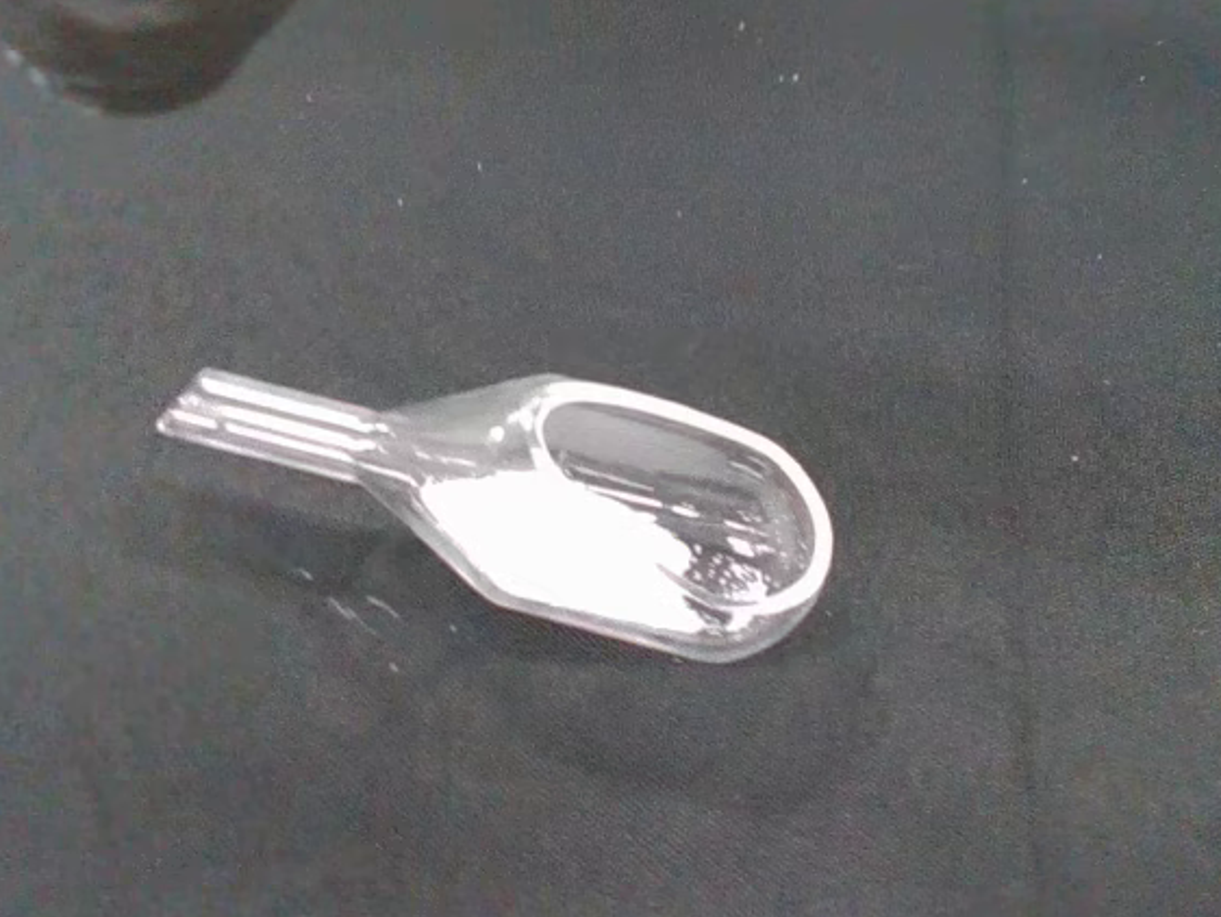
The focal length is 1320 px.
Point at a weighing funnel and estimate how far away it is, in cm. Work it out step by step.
Position in the image: (600, 533)
Opposite edges: (468, 585), (526, 380)
Size in the image = √((526 − 468)² + (585 − 380)²) = 213 px
Actual size ≈ 3.2 cm
Depth = focal length × actual size / size in the image = 1320 × 3.2 / 213 = 19.8 cm
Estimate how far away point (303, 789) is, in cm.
18.2
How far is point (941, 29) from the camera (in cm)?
32.7
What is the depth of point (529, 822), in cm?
18.0
